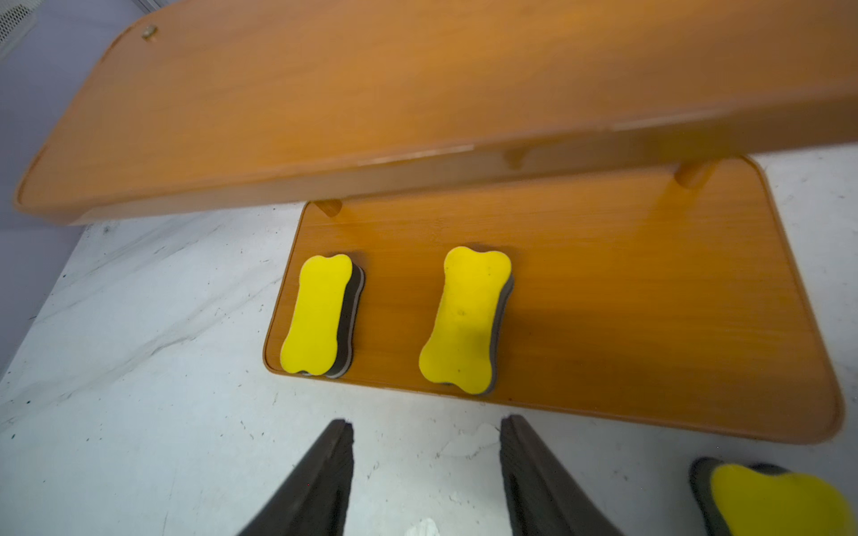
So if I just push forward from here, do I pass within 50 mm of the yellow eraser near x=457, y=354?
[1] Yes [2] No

[1] Yes

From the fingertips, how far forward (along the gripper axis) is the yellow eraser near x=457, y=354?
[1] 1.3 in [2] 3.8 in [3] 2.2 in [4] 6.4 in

[3] 2.2 in

